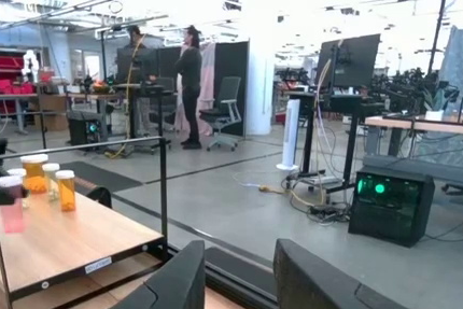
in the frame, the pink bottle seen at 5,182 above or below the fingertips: above
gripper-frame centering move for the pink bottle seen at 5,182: left 9.6 inches; down 2.7 inches
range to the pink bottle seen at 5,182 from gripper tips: 15.0 inches
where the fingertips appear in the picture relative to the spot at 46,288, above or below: above
